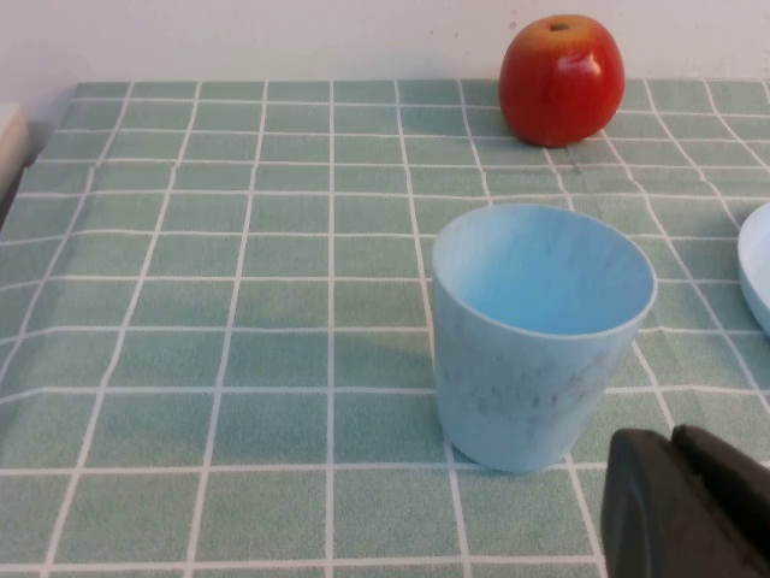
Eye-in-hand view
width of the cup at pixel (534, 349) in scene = 7 centimeters
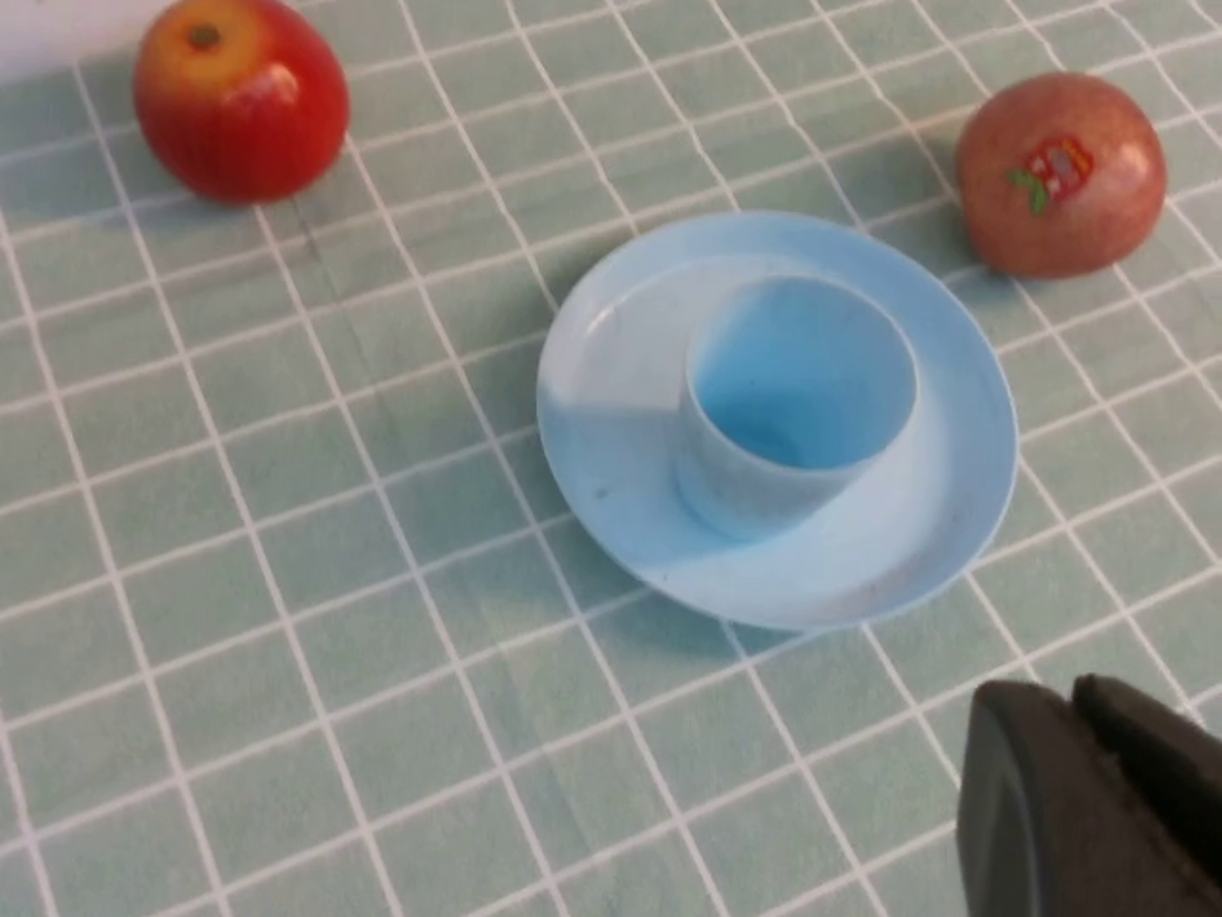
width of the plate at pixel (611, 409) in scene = 19 centimeters
